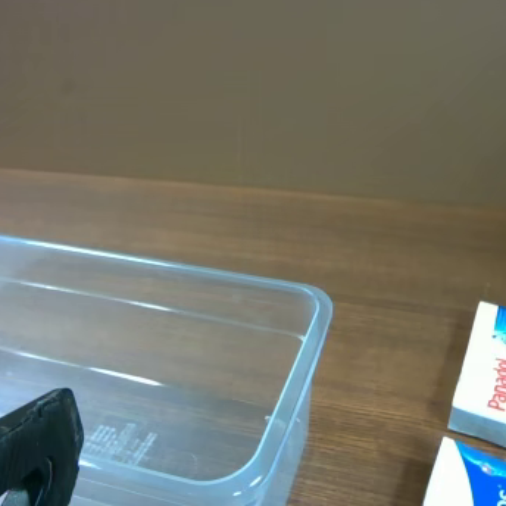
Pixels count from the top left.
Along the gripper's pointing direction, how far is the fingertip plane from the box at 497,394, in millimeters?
157 millimeters.
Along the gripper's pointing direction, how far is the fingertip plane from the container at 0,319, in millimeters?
210 millimeters.
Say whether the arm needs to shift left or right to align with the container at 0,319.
Left.
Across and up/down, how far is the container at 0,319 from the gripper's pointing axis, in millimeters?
Left: 231 millimeters; down: 121 millimeters.
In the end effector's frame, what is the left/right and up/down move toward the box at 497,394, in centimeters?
Right: 10.8 centimeters; down: 13.9 centimeters.
